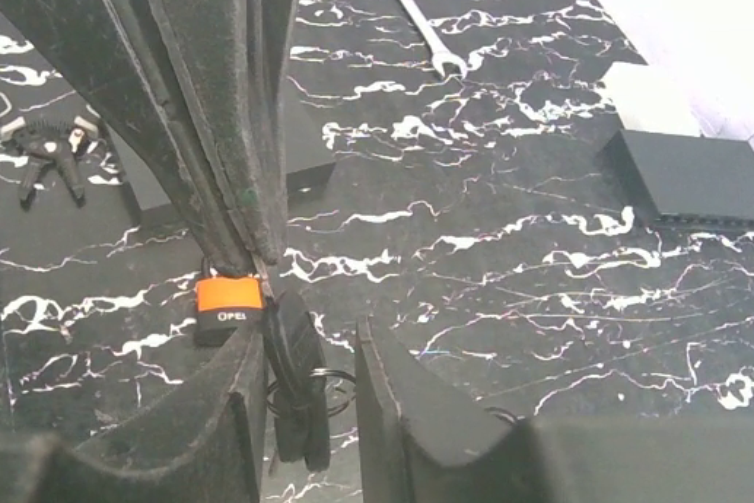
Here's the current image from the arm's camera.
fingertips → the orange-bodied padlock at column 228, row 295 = 280 mm
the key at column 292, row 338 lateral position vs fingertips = left 4 mm
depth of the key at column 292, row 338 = 130 mm
